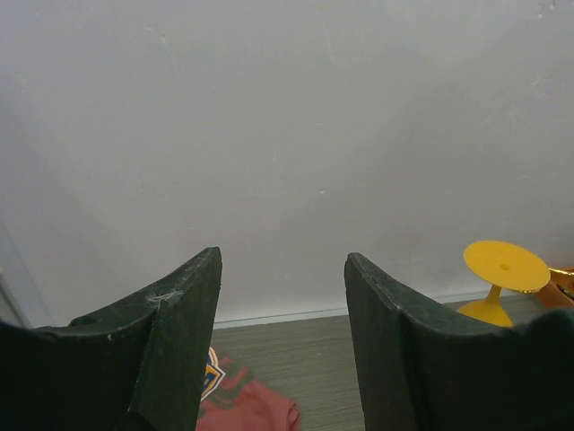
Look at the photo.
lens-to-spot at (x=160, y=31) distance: 37 centimeters.
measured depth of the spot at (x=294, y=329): 59 centimeters.
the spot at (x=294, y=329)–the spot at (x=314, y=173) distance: 27 centimeters.
